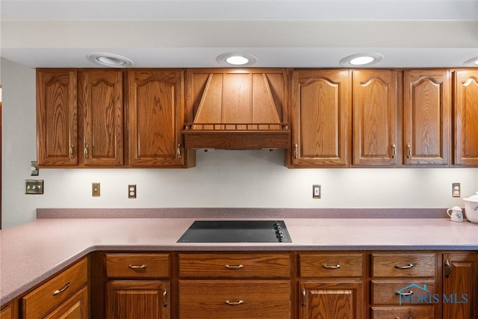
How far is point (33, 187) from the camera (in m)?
2.09
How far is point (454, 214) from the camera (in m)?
1.96
